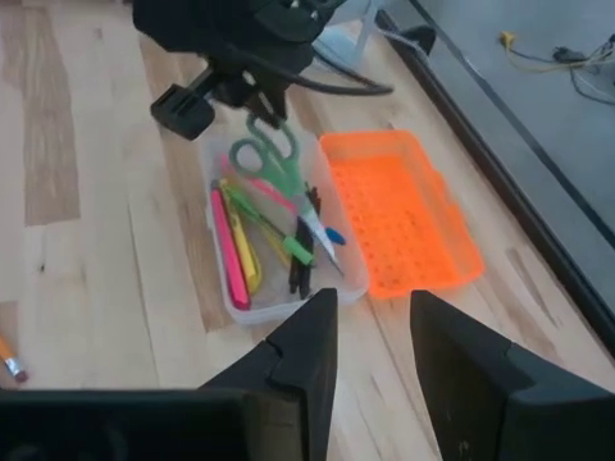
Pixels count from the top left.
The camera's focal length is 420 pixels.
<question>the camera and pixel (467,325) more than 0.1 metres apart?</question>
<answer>no</answer>
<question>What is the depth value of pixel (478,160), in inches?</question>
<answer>22.4 inches</answer>
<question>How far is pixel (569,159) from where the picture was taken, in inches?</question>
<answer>85.5 inches</answer>
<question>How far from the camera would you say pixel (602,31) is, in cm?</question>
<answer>302.2 centimetres</answer>
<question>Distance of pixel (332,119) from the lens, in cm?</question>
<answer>56.9 centimetres</answer>
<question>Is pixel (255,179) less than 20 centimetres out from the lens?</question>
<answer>no</answer>
